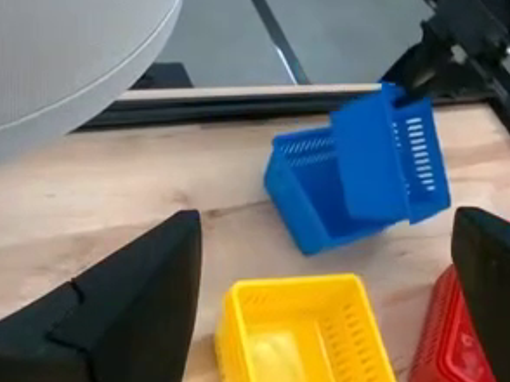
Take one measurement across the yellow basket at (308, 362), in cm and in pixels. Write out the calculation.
Real span ≈ 12.2 cm
Edge pixels: (220, 368), (386, 358)
Span in the image = sqrt((386 - 220)^2 + (368 - 358)^2) = 166 px
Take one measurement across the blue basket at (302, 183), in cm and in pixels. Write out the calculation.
Real span ≈ 11.5 cm
Edge pixels: (281, 136), (349, 243)
Span in the image = sqrt((349 - 281)^2 + (243 - 136)^2) = 127 px
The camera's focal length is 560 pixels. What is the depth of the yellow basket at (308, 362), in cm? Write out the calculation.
Depth = focal length * real span / span in the image = 560 * 12.2 / 166 = 41.2 cm
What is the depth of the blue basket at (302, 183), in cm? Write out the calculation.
Depth = focal length * real span / span in the image = 560 * 11.5 / 127 = 50.7 cm
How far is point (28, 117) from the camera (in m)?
0.148
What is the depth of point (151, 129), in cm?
53.2
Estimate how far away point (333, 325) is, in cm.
45.6
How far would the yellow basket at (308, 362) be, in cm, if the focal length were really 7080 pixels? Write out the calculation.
Depth = focal length * real span / span in the image = 7080 * 12.2 / 166 = 520.3 cm
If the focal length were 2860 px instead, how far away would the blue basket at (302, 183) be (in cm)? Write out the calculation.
Depth = focal length * real span / span in the image = 2860 * 11.5 / 127 = 259.0 cm
